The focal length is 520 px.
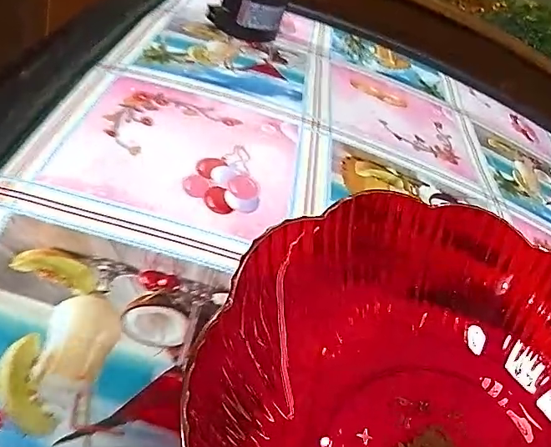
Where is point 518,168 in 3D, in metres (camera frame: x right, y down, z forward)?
(0.226, -0.062, 0.444)

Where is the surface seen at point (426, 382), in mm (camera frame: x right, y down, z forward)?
(61, 60, 191)

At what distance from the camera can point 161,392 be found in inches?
6.67

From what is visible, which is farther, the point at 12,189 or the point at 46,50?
the point at 46,50

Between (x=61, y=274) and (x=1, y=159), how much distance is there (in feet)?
0.28

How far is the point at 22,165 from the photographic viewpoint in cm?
23.6

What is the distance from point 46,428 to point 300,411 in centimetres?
8.5

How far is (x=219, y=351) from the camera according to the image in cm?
13.7

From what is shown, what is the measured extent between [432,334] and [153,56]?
28.0 centimetres

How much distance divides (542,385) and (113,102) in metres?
0.28

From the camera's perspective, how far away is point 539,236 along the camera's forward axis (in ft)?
1.17

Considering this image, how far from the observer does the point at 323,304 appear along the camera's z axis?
0.18m

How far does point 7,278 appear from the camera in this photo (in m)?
0.18

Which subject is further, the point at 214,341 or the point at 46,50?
the point at 46,50

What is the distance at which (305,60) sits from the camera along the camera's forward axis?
0.44 metres

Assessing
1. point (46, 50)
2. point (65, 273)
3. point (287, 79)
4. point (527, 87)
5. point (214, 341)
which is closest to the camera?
point (214, 341)

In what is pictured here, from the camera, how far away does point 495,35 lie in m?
1.13

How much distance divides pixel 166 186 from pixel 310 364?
12.5cm

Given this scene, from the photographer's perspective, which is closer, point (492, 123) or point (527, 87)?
point (492, 123)

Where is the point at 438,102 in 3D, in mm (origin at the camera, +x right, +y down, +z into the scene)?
(160, -124, 484)

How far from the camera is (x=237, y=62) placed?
0.40 m

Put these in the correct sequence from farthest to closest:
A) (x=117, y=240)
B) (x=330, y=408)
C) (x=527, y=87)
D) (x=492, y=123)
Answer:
(x=527, y=87), (x=492, y=123), (x=117, y=240), (x=330, y=408)

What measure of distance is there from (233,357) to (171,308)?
64 mm
